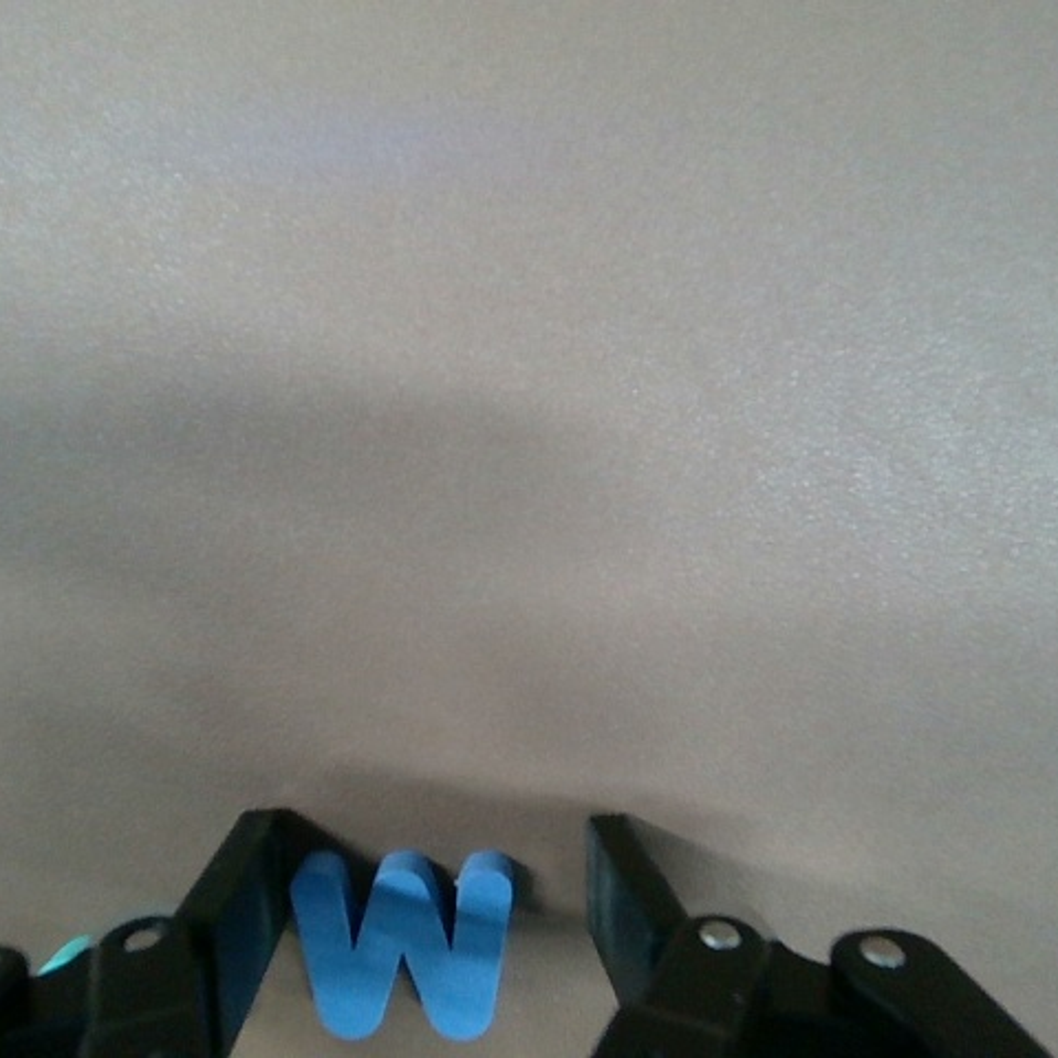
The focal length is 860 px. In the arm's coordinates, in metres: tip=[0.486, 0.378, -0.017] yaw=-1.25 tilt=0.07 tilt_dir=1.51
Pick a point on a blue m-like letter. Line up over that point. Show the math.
Blue m-like letter: at (406, 924)
Where the gripper would land: (440, 843)
Error right in the picture ≈ -0.004 m
Error up in the picture ≈ -0.006 m
Picture right, in the arm's axes = (cos(yaw), sin(yaw)) = (cos(-1.25), sin(-1.25)) = (0.315, -0.949)
Picture up, in the arm's axes = (-sin(yaw), cos(yaw)) = (0.949, 0.315)
Move = error right × picture right + error up × picture up = -0.004 × (0.315, -0.949) + (-0.006) × (0.949, 0.315) = (-0.007, 0.002) m
Goal = tip + move = (0.486, 0.378) + (-0.007, 0.002) = (0.479, 0.380) m
Distance to move = √((-0.007)² + 0.002²) = 0.007 m
Lined up already (within 0.02 m)? 0.007 < 0.02, so yes
